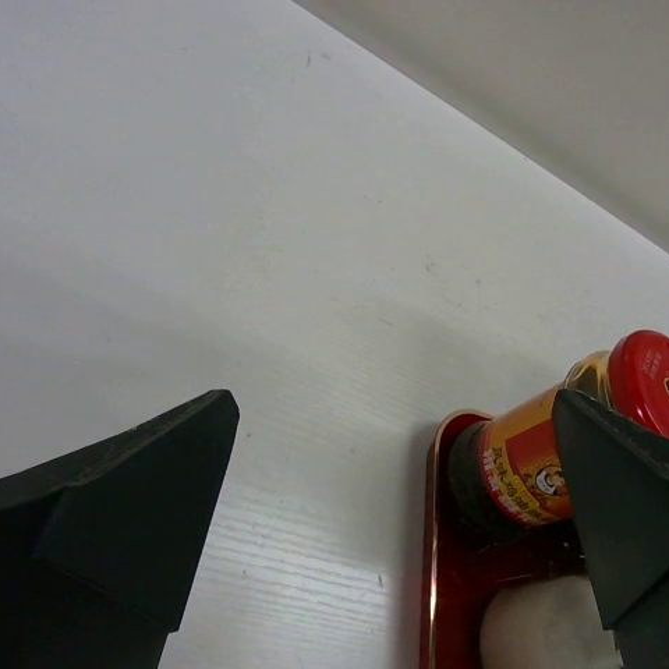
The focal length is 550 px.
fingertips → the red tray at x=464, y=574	168 mm
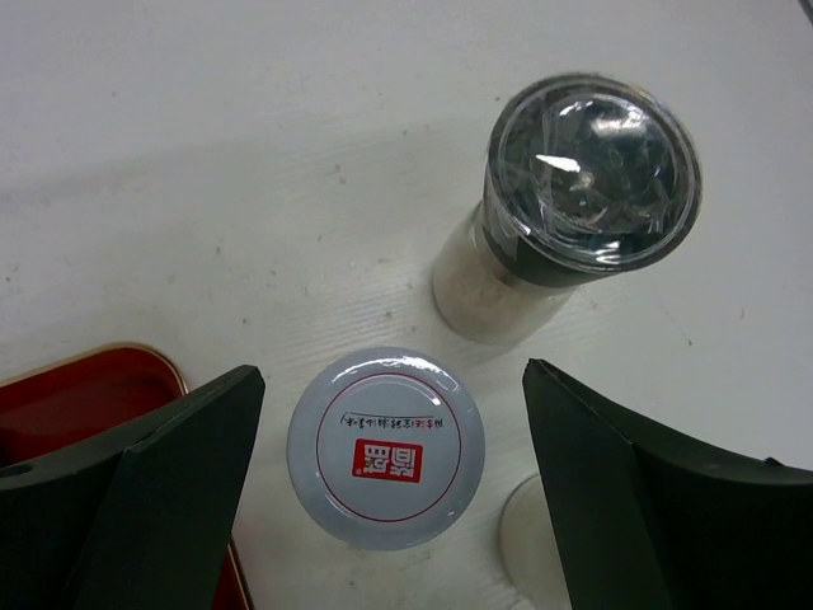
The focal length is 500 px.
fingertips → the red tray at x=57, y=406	183 mm
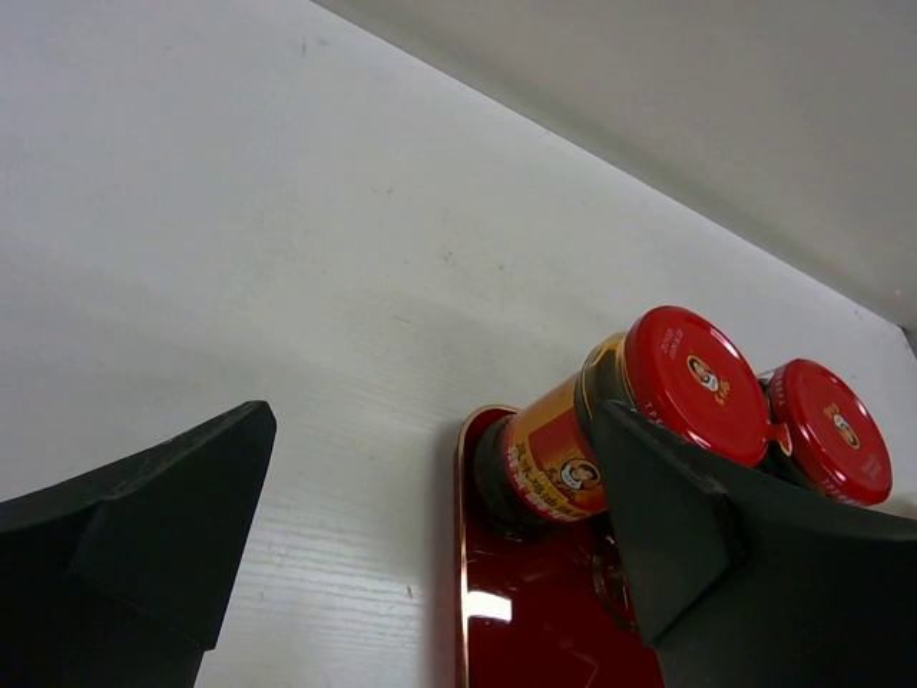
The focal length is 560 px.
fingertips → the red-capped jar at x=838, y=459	178 mm
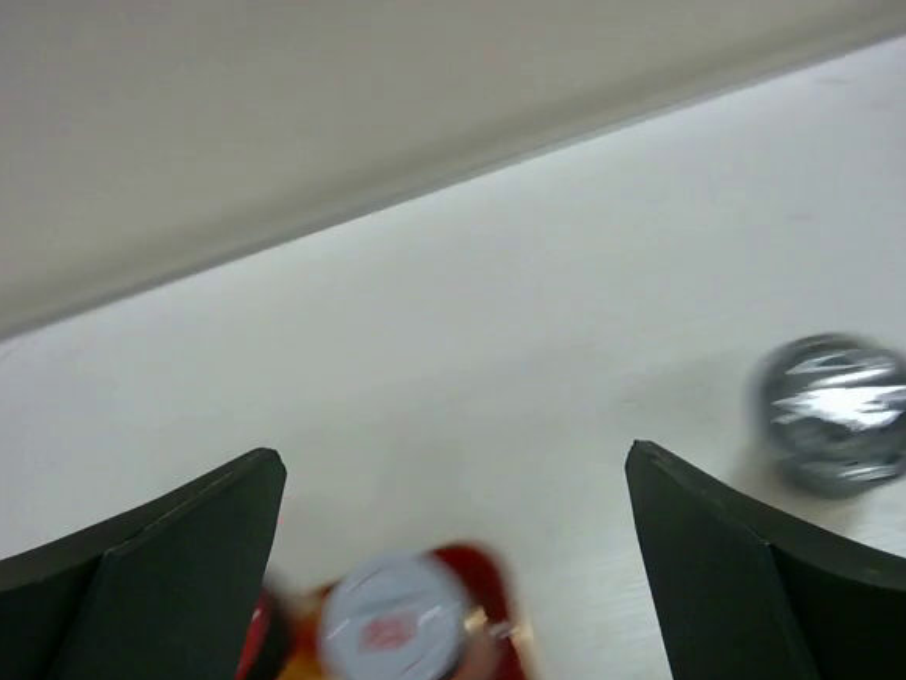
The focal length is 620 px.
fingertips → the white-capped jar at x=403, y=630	142 mm
